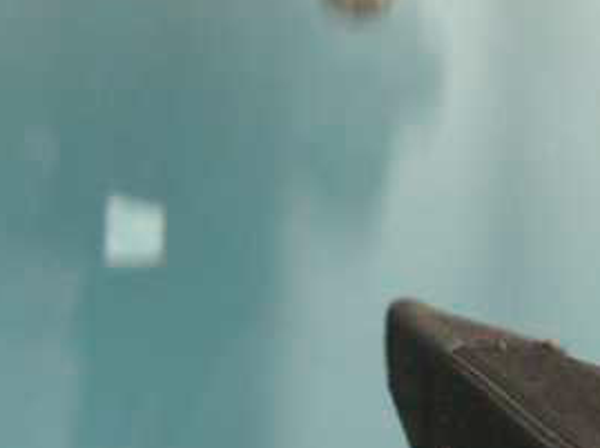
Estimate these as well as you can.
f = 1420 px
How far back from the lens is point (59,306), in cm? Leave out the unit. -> 26.2
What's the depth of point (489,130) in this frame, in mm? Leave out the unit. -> 297
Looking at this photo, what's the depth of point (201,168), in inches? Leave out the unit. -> 11.1
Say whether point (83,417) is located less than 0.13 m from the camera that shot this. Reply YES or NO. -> NO.
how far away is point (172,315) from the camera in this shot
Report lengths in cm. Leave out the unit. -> 26.6
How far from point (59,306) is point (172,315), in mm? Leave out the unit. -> 21
